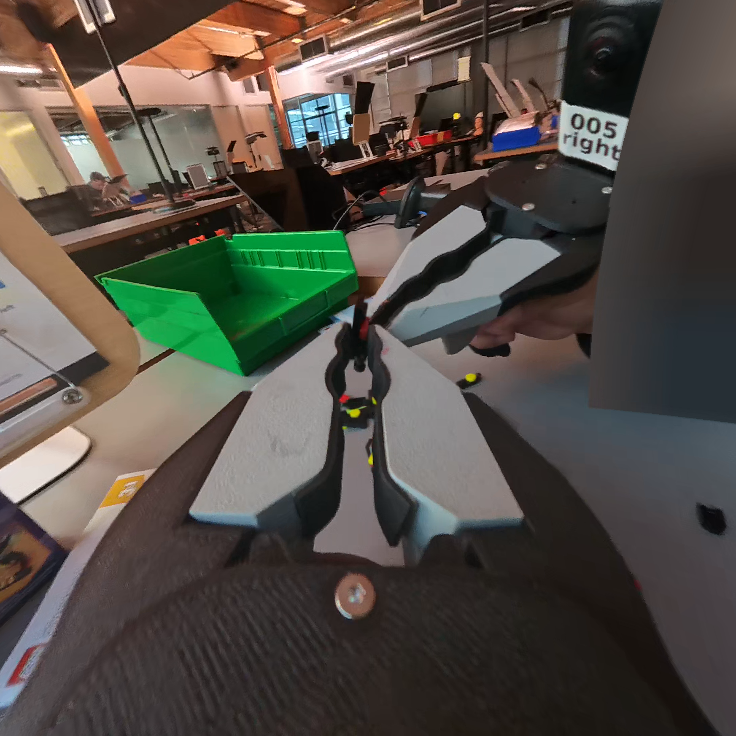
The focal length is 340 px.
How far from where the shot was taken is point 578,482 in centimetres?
20.4

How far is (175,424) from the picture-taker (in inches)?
12.38

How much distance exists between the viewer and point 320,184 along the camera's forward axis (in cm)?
91.5

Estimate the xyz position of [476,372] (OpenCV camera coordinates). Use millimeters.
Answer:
(96, 3, 307)

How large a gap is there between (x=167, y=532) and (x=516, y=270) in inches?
6.46

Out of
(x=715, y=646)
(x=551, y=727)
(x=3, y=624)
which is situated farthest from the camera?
(x=3, y=624)

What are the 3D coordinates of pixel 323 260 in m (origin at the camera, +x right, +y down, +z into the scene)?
(-0.064, -0.152, 0.467)

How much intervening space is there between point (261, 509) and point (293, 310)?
0.330 m

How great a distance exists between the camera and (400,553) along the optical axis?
0.610 feet

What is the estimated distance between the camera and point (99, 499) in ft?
0.825

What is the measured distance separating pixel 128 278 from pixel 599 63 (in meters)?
0.557

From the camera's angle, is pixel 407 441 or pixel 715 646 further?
pixel 715 646

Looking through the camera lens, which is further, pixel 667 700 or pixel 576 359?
pixel 576 359

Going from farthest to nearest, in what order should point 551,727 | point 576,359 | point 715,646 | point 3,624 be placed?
point 576,359, point 3,624, point 715,646, point 551,727

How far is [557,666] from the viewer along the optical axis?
45mm

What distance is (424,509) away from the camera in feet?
0.220

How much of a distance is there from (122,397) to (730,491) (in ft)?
1.645

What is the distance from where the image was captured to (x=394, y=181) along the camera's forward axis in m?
3.965

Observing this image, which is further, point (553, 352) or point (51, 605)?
point (553, 352)

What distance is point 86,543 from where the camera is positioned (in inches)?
8.45

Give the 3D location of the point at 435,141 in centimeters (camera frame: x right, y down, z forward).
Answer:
(91.9, -312.4, 459.0)

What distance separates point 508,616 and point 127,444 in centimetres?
34.6
